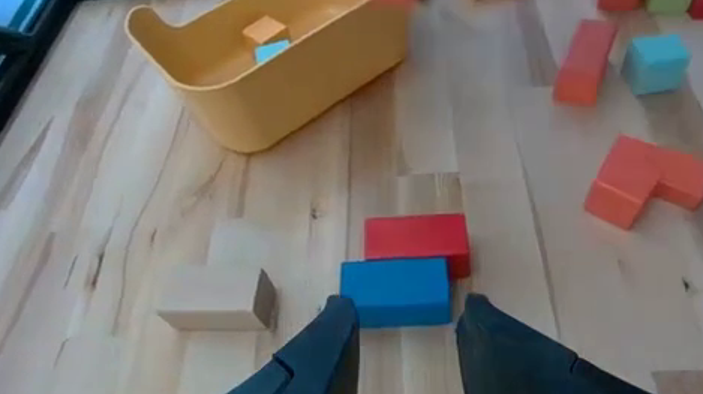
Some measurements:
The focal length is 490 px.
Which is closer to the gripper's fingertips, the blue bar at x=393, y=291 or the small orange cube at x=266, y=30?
blue bar

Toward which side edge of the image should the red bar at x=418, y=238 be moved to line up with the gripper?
left

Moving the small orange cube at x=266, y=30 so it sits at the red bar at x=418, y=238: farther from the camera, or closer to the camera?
closer

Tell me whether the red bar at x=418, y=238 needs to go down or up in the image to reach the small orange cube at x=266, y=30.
up

